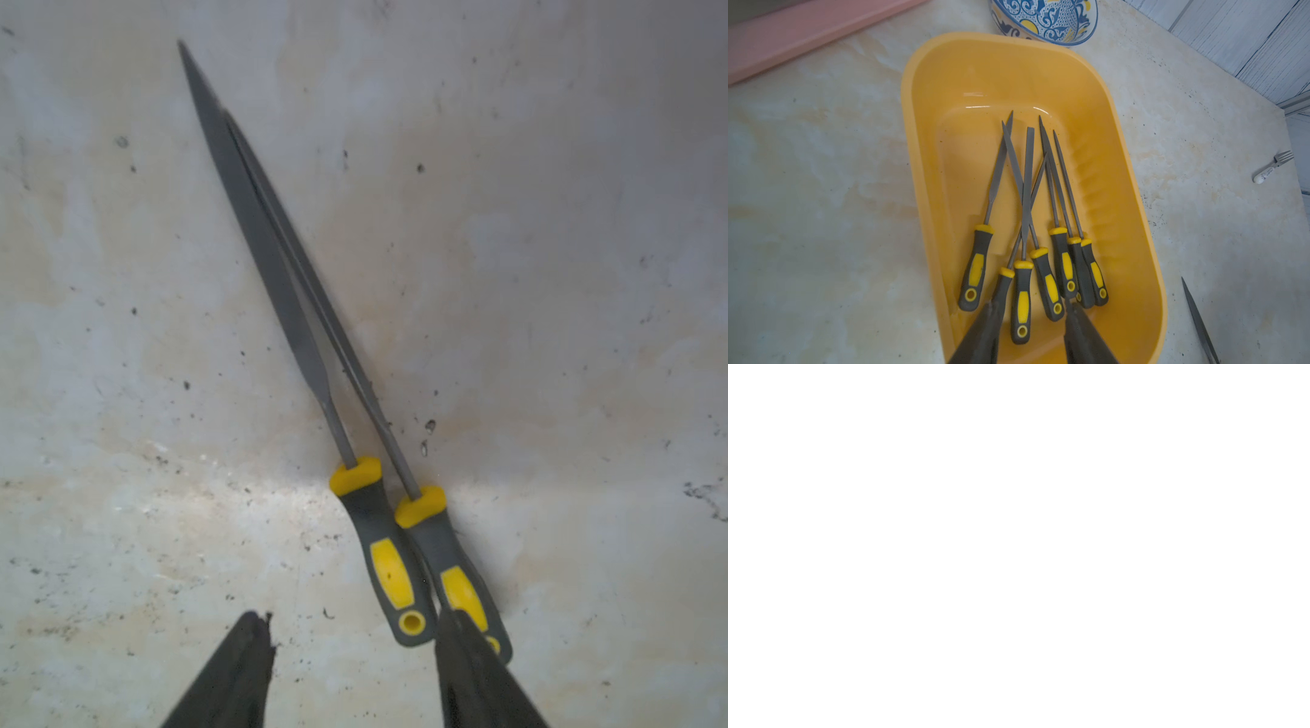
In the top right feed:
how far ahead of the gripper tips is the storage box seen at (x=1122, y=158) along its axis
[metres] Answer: 0.106 metres
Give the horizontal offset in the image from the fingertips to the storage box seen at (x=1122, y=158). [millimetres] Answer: 85 millimetres right
